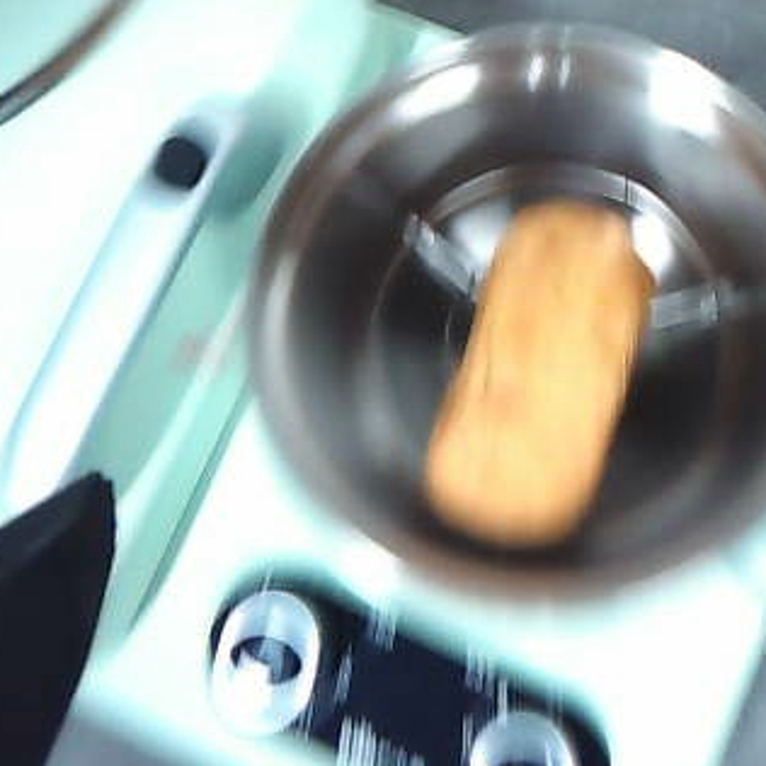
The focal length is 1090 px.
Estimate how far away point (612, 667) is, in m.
0.339
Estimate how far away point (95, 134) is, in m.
0.356
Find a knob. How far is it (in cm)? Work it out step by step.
Pixel: (265, 665)
Edge pixels: (251, 732), (279, 592)
Span in pixels = √((279 - 251)² + (732 - 592)²) = 143 px
Real span ≈ 4.7 cm
Distance from the camera = focal length · real span / span in pixels = 1090 · 4.7 / 143 = 35.8 cm
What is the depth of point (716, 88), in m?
0.276
